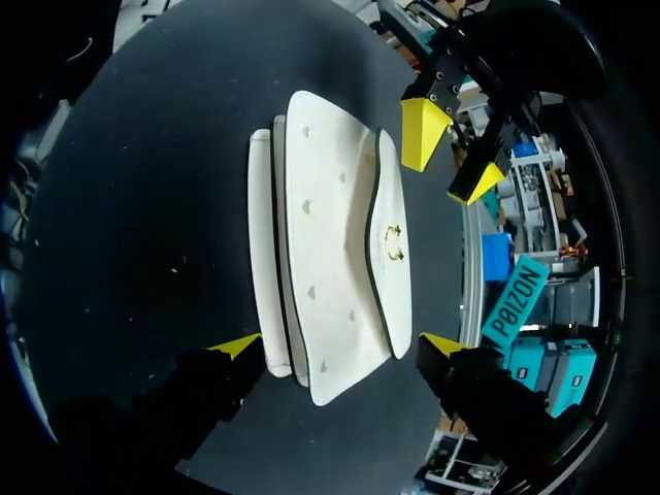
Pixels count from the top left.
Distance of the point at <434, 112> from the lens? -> 0.090 metres
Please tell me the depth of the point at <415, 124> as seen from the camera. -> 0.098 metres
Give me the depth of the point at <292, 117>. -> 0.107 metres
